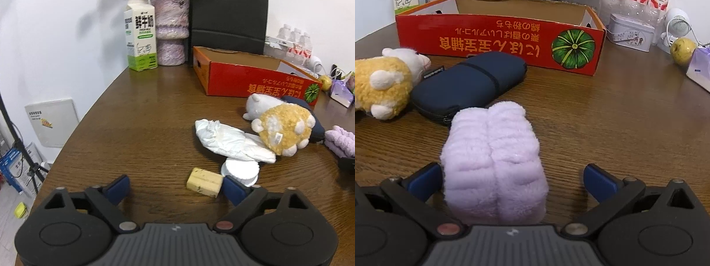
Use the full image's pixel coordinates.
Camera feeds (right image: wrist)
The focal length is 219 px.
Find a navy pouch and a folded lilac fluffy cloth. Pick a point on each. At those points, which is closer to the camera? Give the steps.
Navy pouch: pixel (469, 84), depth ≈ 20.7 cm
Folded lilac fluffy cloth: pixel (495, 166), depth ≈ 11.4 cm
Depths: 11.4 < 20.7
Closer: folded lilac fluffy cloth
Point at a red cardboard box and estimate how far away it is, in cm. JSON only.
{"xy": [501, 40], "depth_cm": 29.2}
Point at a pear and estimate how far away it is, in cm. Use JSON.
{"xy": [684, 51], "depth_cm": 35.6}
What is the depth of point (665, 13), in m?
0.429
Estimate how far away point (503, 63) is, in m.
0.246
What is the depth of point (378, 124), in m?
0.195
